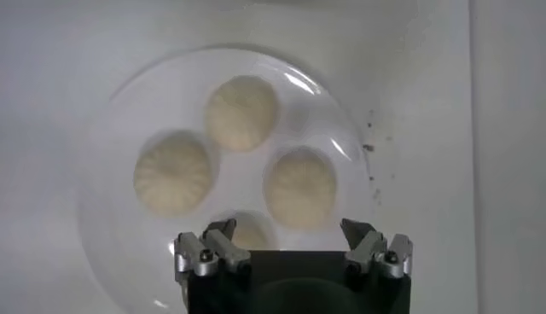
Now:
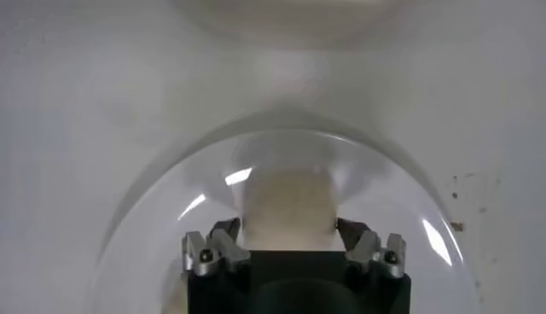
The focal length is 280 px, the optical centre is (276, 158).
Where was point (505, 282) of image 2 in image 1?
[399, 193]
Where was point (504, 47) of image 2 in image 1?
[420, 20]
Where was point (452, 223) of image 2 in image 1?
[365, 145]
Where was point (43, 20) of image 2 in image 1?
out of view
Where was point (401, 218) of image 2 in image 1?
[322, 130]
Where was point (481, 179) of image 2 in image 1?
[391, 115]
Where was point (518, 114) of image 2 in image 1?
[425, 71]
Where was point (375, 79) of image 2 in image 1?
[317, 30]
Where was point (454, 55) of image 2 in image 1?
[381, 21]
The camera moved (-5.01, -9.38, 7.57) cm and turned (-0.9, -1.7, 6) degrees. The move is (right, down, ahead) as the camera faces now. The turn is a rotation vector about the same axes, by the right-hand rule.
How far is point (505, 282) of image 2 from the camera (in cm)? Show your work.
Same point in image 1: (399, 193)
Lens distortion: small
Corrected for the turn = (399, 193) rotated by (0.9, 1.7, -6) degrees = (412, 175)
Disparity in y = 175 - 282 = -107 px
Pixels from centre = 175 - 158 = 17 px
Depth = (focal length * move down - pixels from centre * move ahead) / disparity = (280 * (-9.38) - 17 * 7.57) / (-107) = (-2626.4 - 128.69) / (-107) = -2755.09 / (-107) = 25.7 cm
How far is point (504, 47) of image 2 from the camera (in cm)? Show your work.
Same point in image 1: (420, 20)
Lens distortion: small
Corrected for the turn = (420, 20) rotated by (0.9, 1.7, -6) degrees = (416, -3)
Disparity in x = 416 - 504 = -88 px
Pixels from centre = 416 - 276 = 140 px
Depth = (focal length * move right - pixels from centre * move ahead) / disparity = (280 * (-5.01) - 140 * 7.57) / (-88) = (-1402.8 - 1059.8) / (-88) = -2462.6 / (-88) = 28.0 cm
